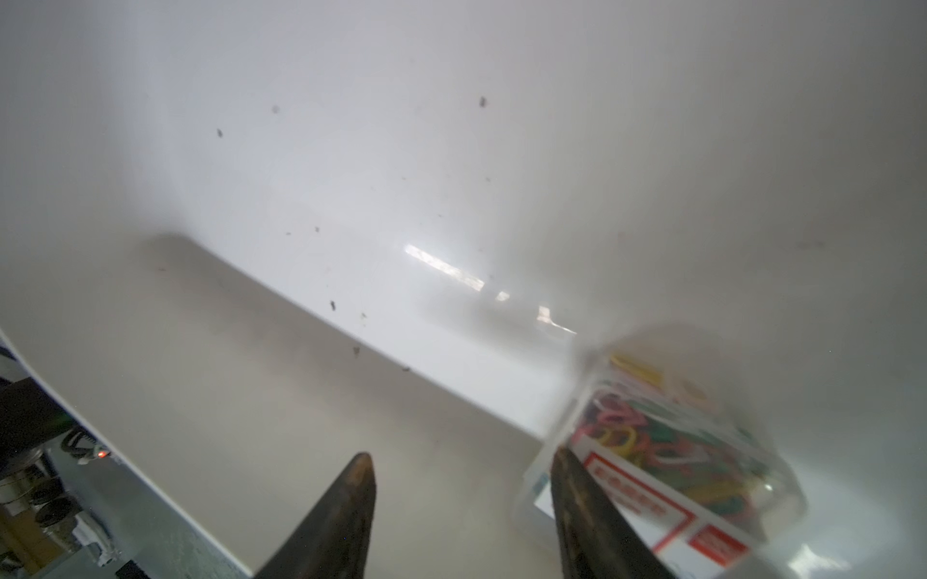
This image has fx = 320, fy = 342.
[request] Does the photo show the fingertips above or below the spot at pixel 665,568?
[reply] In the photo, the fingertips are above the spot at pixel 665,568.
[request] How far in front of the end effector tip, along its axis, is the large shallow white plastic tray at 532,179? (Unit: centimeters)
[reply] Looks like 3 cm.
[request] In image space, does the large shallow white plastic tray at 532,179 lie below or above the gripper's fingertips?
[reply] The large shallow white plastic tray at 532,179 appears above the gripper's fingertips in the camera image.
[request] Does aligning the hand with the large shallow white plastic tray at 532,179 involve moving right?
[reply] yes
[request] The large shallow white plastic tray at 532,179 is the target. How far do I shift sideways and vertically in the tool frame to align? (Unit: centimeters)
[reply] Shift 2 cm right and 7 cm up.
